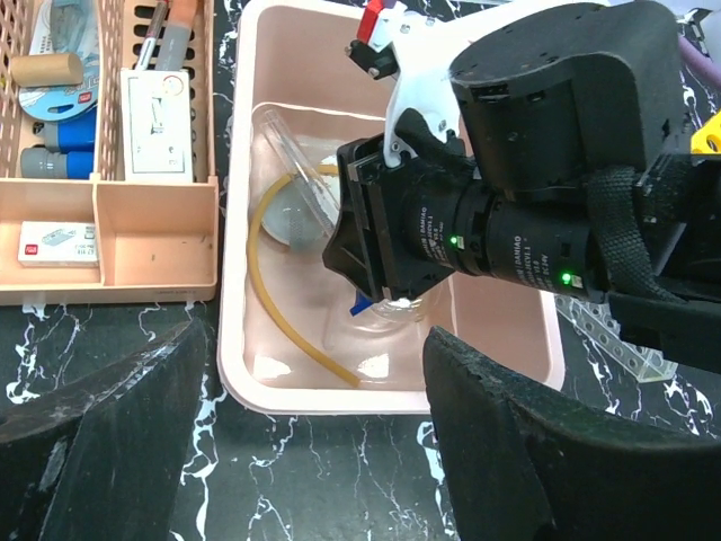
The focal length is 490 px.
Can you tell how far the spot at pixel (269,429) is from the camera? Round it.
15 inches

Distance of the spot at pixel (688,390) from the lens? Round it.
21 inches

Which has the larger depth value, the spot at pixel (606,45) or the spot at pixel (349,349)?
the spot at pixel (349,349)

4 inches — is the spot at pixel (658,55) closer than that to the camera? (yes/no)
no

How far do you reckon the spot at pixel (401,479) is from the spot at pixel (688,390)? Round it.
13 inches

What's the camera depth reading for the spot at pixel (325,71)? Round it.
17 inches

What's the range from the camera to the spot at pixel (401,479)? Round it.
16 inches

